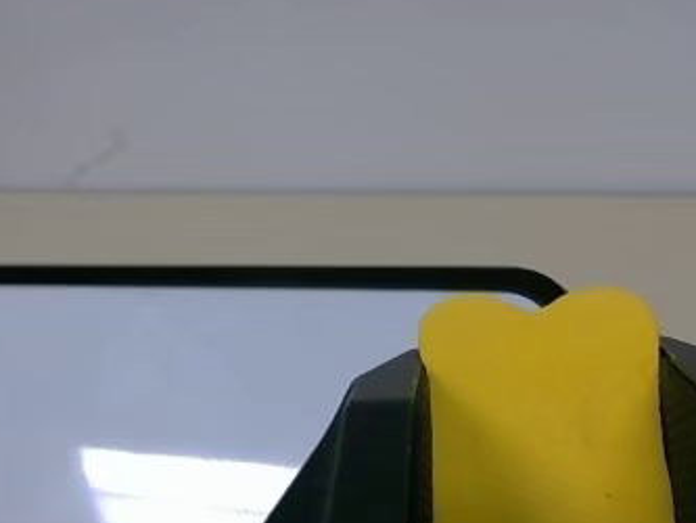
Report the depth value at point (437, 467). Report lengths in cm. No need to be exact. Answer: 9 centimeters
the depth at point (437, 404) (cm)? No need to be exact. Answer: 9 centimeters
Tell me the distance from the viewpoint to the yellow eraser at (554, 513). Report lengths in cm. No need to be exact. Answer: 8 centimeters
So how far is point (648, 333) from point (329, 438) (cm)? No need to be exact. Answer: 4 centimeters
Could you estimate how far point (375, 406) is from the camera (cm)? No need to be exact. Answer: 8 centimeters
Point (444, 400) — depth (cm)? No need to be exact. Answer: 9 centimeters
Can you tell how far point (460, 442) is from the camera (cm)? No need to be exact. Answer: 9 centimeters
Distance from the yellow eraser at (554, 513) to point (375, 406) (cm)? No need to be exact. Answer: 2 centimeters
